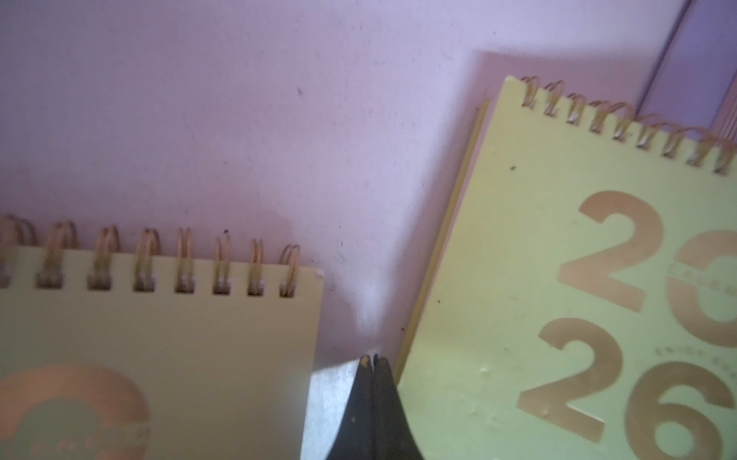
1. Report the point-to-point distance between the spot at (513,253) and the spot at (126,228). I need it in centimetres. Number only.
12.4
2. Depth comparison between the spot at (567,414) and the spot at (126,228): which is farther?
spot at (567,414)
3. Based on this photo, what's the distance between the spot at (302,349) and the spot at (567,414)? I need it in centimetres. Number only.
11.2
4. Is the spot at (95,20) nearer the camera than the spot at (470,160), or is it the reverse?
spot at (95,20)
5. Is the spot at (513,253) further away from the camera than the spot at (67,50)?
Yep.
